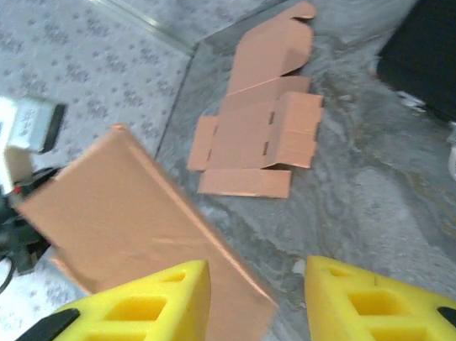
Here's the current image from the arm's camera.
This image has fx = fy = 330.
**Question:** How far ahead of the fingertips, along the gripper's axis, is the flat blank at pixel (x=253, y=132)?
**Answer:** 0.378m

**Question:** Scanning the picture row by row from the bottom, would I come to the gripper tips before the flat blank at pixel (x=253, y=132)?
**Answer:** yes

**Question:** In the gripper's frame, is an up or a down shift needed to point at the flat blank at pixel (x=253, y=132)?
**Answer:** down

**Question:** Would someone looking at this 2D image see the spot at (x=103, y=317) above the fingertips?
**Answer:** no

